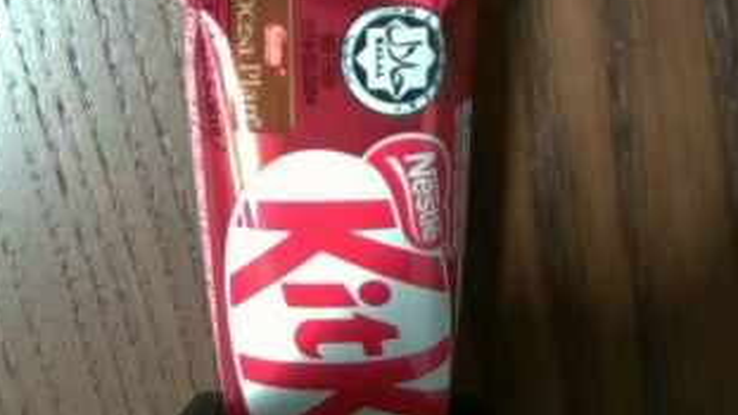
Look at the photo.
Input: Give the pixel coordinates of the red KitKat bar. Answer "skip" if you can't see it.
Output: column 338, row 209
